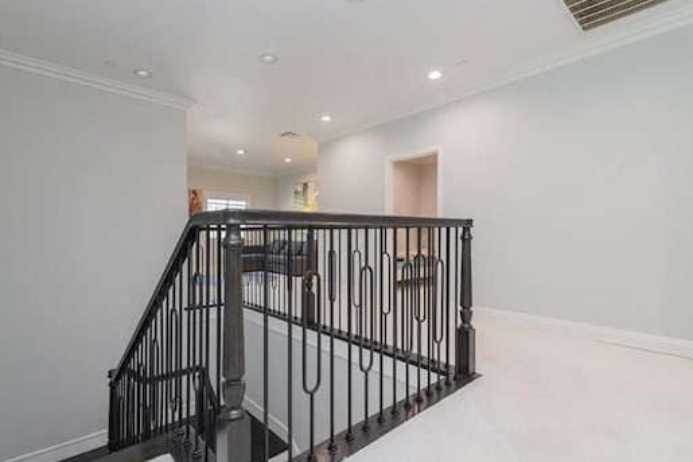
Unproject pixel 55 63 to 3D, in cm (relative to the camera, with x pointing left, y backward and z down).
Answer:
(270, -275, -155)

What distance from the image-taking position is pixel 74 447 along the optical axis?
2.89m

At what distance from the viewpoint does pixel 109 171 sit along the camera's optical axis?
3.18 metres

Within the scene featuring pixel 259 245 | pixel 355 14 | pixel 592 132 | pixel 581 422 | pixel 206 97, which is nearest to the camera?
pixel 581 422

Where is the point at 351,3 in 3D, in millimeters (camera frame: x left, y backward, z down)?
(-16, -2331, -1603)

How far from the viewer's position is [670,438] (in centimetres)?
166

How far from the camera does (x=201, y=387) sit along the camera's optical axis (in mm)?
1276

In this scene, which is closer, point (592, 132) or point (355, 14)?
point (355, 14)

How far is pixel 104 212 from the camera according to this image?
314 cm

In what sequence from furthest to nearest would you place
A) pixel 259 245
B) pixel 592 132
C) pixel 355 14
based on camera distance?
pixel 259 245 > pixel 592 132 > pixel 355 14

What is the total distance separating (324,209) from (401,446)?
443 cm

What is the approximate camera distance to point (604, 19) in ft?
9.00

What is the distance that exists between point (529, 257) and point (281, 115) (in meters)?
3.46

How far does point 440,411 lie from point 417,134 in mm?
3461

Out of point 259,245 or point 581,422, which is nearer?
point 581,422

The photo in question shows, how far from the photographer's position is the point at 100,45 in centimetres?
256

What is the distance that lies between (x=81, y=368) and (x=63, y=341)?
0.33 m

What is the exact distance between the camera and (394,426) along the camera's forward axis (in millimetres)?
1559

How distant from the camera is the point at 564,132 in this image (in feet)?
10.7

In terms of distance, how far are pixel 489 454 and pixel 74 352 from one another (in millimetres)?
3604

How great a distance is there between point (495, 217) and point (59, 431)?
16.0 ft

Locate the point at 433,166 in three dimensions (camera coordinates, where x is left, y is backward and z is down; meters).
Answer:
(-1.52, -6.12, -1.17)

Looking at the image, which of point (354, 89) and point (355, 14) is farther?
point (354, 89)
